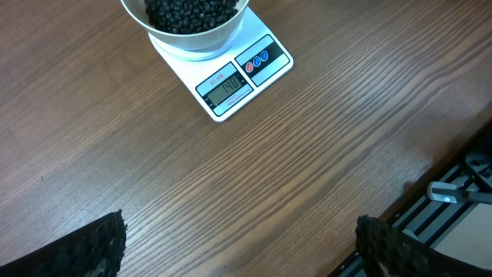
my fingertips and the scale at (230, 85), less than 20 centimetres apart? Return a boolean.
False
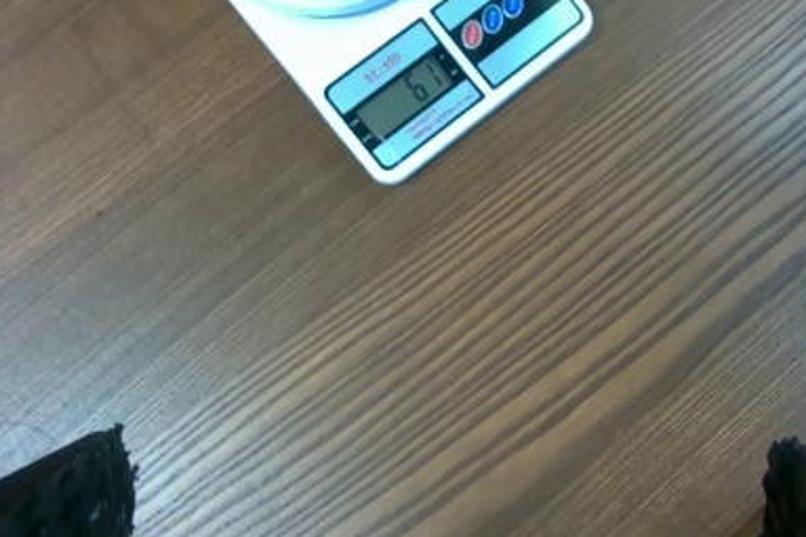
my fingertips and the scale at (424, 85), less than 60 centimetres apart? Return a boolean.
True
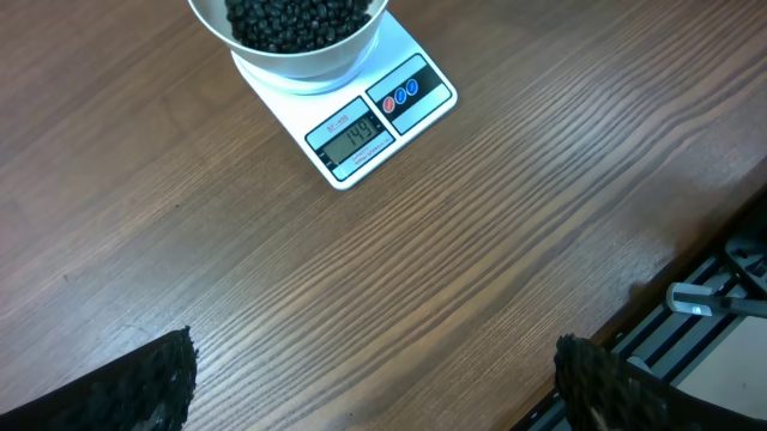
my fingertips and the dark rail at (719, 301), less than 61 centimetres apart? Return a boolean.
True
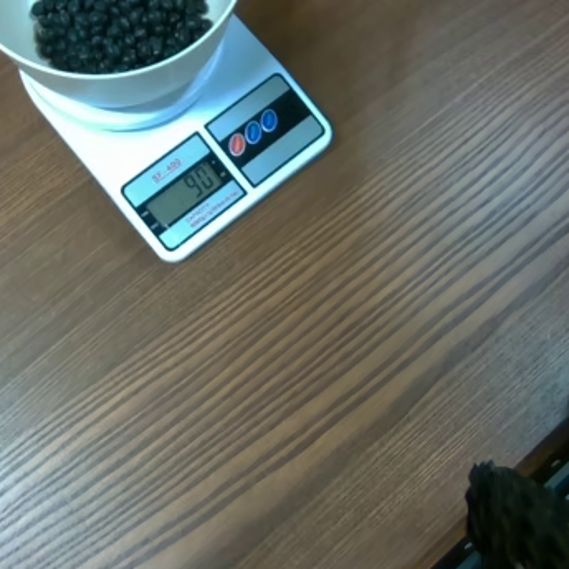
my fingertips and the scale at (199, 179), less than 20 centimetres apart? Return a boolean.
False
